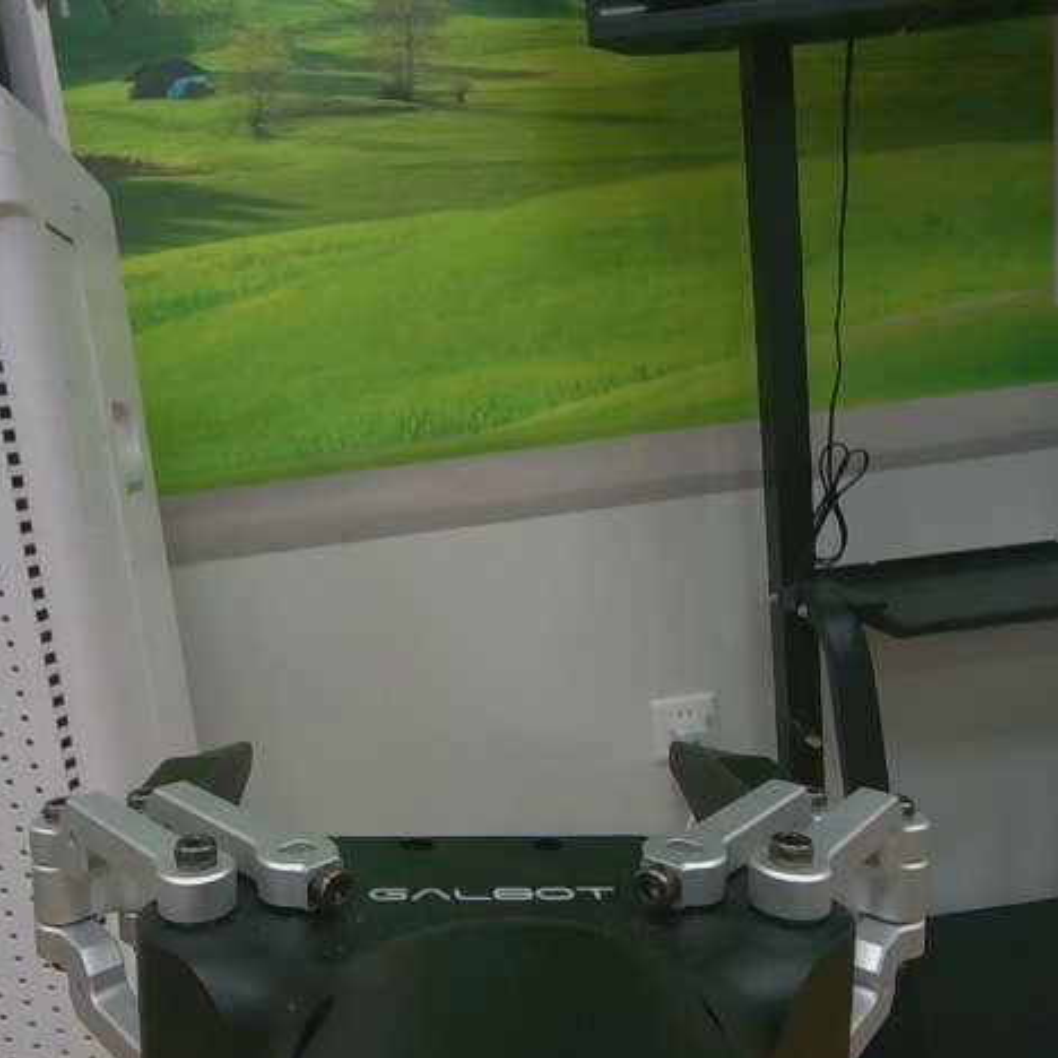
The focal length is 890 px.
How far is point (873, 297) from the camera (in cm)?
109.0
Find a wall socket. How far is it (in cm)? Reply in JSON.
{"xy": [681, 717], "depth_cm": 114.9}
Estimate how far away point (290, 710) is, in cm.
111.9
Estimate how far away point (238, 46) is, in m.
0.993
